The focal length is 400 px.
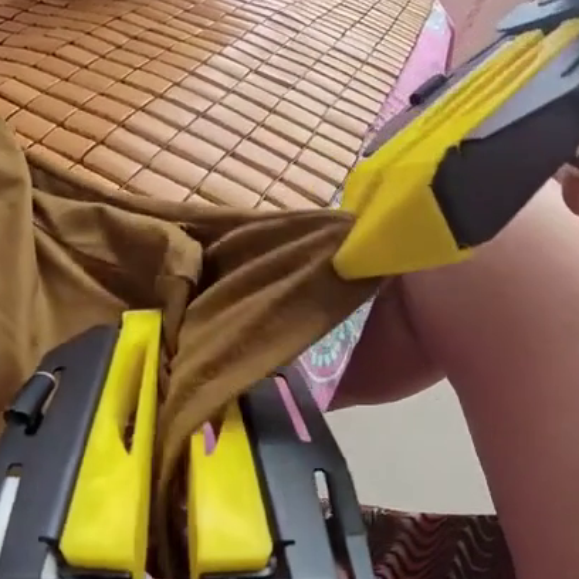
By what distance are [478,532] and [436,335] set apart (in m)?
0.172

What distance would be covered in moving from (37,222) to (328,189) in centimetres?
19.7

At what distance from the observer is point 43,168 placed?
21.6 cm

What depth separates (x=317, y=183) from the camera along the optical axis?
0.287m

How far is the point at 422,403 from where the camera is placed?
0.901m

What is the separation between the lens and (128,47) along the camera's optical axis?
0.310 metres

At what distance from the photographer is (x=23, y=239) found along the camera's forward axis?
18.5 centimetres

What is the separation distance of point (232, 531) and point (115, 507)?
2.1 cm

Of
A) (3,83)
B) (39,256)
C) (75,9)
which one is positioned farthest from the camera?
(75,9)

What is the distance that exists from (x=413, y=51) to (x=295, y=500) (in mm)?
561

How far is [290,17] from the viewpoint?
0.421 meters

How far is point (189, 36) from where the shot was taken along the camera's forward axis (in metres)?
0.345

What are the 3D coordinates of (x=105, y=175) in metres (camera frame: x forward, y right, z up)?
(0.234, -0.115, 0.076)

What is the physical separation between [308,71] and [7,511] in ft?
1.340

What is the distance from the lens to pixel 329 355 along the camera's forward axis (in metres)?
0.254

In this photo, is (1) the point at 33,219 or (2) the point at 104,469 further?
(1) the point at 33,219

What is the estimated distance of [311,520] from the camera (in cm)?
6.7

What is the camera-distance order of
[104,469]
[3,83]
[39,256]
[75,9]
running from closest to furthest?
1. [104,469]
2. [39,256]
3. [3,83]
4. [75,9]

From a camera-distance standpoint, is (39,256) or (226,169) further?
(226,169)

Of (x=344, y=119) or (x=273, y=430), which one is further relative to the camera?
(x=344, y=119)

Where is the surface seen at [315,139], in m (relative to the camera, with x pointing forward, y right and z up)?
(0.313, 0.025, 0.118)

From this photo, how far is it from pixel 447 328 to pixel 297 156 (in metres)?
0.165

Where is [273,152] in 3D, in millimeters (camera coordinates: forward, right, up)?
(293, -9, 102)
